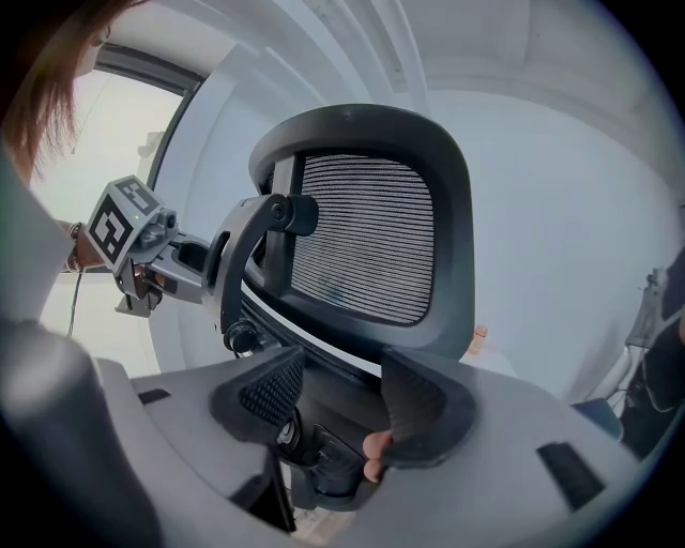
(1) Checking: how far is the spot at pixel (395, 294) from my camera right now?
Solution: The depth is 10.6 cm.
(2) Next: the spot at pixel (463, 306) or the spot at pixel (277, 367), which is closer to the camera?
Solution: The spot at pixel (277, 367) is the nearer one.
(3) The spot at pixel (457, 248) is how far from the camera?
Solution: Its depth is about 9.6 cm.
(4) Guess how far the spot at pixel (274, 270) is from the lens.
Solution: Roughly 12.1 cm.
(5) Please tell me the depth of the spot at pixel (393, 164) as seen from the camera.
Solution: The depth is 10.0 cm.
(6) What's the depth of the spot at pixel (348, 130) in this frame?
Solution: Somewhere near 9.5 cm.
